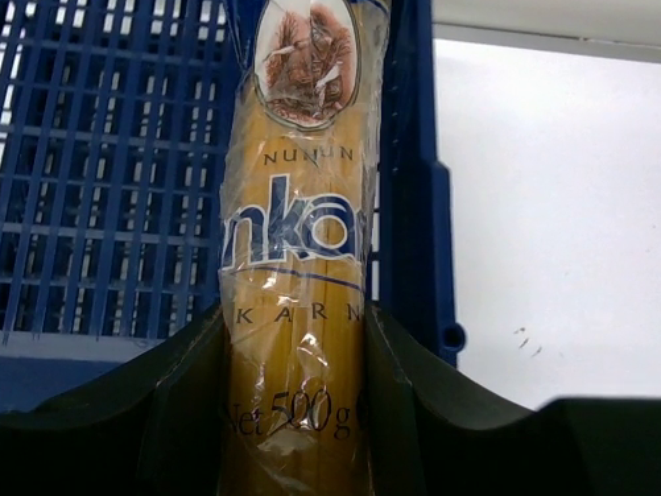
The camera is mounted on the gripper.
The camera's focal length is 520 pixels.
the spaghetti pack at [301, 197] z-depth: 13 cm
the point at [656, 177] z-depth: 53 cm
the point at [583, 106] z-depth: 54 cm
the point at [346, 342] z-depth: 12 cm
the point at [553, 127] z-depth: 53 cm
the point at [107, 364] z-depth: 18 cm
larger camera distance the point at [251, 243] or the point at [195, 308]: The point at [195, 308]
